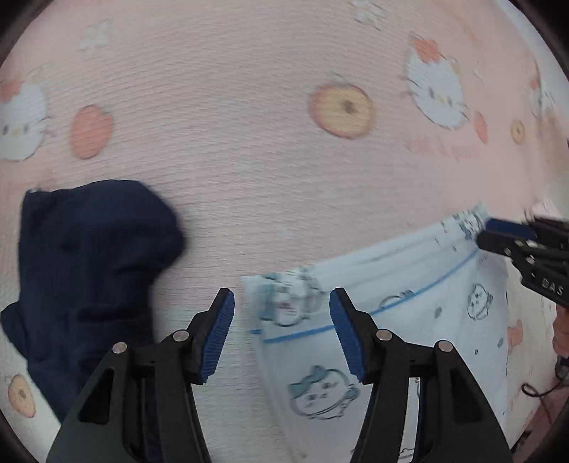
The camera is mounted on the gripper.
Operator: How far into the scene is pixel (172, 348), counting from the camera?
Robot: about 0.065 meters
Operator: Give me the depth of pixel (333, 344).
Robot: about 0.144 meters
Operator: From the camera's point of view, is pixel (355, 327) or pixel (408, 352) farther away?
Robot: pixel (355, 327)
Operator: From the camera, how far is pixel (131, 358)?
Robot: about 0.059 meters
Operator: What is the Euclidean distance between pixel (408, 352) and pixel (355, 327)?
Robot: about 0.025 meters
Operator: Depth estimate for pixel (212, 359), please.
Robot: about 0.075 meters
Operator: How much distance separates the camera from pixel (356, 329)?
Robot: about 0.080 meters
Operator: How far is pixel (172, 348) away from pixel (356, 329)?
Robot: about 0.071 meters
